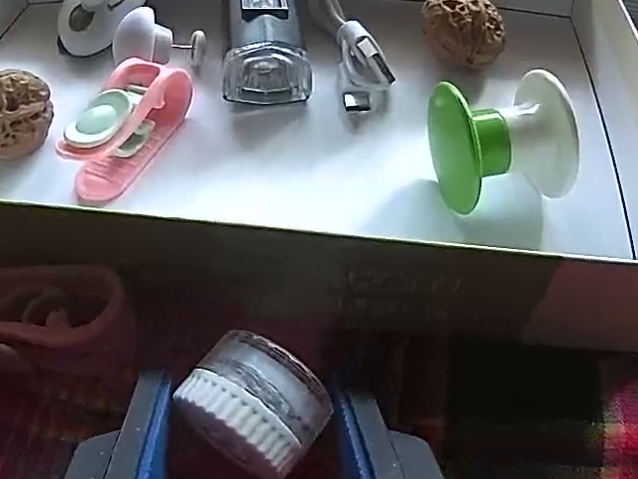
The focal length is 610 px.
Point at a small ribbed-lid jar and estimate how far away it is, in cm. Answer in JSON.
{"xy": [256, 418], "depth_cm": 10.3}
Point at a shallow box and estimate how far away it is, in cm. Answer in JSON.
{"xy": [627, 175], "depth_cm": 14.8}
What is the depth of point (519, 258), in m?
0.105
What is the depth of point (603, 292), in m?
0.107
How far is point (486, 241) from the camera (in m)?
0.148
